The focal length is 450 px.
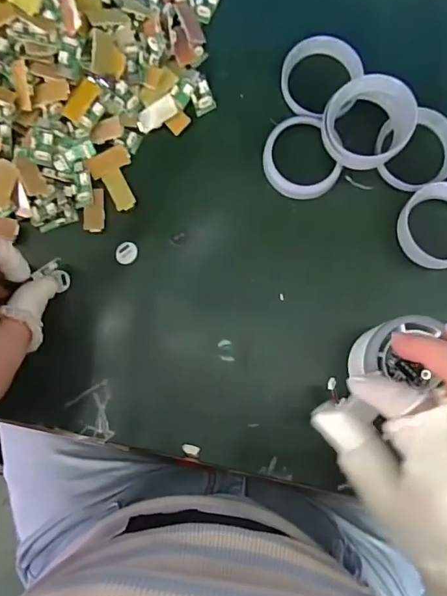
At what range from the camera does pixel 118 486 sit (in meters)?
0.460

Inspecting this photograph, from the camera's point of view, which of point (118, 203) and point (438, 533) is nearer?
point (438, 533)

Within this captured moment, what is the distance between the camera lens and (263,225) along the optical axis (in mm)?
348

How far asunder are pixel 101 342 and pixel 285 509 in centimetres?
23.4

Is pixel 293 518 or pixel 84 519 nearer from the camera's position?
pixel 293 518

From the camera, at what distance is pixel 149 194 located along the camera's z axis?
35.1 centimetres

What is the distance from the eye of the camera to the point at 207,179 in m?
0.352

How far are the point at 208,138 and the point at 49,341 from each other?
0.191m

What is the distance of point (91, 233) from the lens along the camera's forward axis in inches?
13.75

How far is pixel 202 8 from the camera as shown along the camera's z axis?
1.257ft

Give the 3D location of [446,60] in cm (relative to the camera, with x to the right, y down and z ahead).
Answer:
(17.4, -18.2, 39.1)

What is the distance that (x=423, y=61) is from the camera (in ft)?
1.282

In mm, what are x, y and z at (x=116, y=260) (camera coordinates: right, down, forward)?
(-79, -26, 340)

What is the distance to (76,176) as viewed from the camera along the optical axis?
35.5cm

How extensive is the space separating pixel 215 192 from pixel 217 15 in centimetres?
14.1

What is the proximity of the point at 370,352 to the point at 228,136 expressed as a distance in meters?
0.192

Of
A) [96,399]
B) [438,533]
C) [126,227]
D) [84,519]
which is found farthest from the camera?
[84,519]

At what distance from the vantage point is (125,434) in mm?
317

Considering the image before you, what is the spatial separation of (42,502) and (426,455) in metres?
0.400

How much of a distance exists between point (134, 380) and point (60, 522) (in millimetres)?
232

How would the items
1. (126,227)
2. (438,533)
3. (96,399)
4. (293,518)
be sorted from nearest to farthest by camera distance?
(438,533), (96,399), (126,227), (293,518)

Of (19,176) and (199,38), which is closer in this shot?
(19,176)

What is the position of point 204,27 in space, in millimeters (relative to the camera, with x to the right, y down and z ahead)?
(-15, -202, 380)
